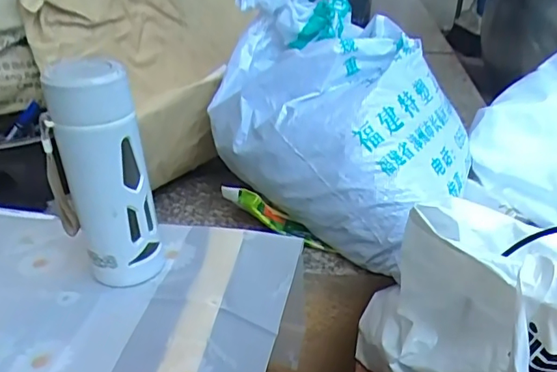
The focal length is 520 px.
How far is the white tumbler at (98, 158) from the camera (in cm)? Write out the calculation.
Endpoints: (74, 58), (121, 287)
Real span ≈ 22.2 cm
Span in the image = √((121 - 74)² + (287 - 58)²) = 234 px
Depth = focal length × real span / span in the image = 520 × 22.2 / 234 = 49.3 cm
